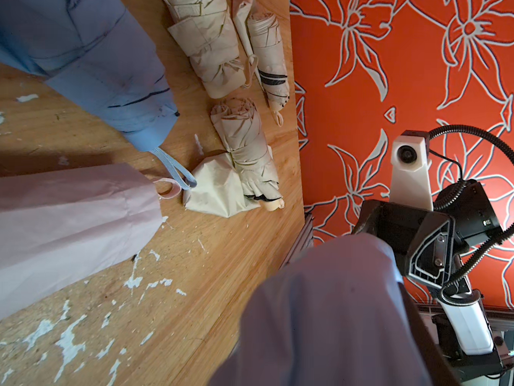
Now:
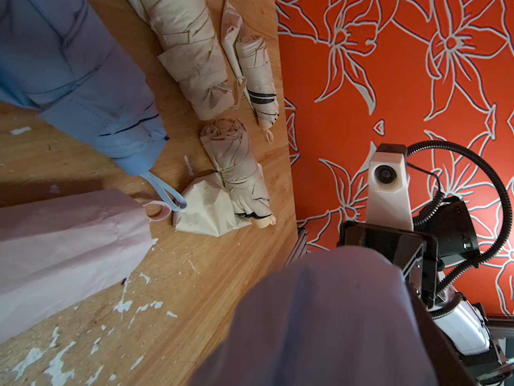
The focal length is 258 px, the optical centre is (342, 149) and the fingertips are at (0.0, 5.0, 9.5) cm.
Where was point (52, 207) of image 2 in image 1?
[61, 179]
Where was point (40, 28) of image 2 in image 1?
out of view
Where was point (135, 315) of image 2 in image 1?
[145, 291]
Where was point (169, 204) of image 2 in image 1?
[179, 182]
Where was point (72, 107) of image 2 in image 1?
[79, 74]
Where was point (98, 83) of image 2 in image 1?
[107, 50]
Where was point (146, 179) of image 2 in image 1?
[156, 155]
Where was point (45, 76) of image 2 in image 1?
[51, 40]
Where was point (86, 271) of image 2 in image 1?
[95, 246]
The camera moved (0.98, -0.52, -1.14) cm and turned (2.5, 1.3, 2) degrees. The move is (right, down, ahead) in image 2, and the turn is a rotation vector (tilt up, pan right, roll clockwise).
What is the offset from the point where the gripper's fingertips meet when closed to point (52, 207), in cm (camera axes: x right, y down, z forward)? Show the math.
Same point in image 1: (61, 179)
Lens distortion: small
Corrected for the turn = (61, 179) rotated by (-2.5, -1.3, -2) degrees = (47, 202)
Parallax in x = 47 − 52 = -5 px, too small to triangulate
Depth by eye ≈ 16.9 cm
Right of the camera ≈ -19.1 cm
Down from the camera ≈ 3.6 cm
From the fingertips = (right, down, depth) − fingertips = (-19.1, 3.6, 16.9) − (0.0, 5.0, 9.5) = (-19.1, -1.4, 7.4) cm
Between the fingers? no
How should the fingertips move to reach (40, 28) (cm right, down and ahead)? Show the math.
Same point in image 1: out of view, so can't triangulate
Depth by eye ≈ 15.0 cm
Right of the camera ≈ -17.7 cm
Down from the camera ≈ -6.6 cm
From the fingertips = (right, down, depth) − fingertips = (-17.7, -6.6, 15.0) − (0.0, 5.0, 9.5) = (-17.7, -11.6, 5.5) cm
Between the fingers? no
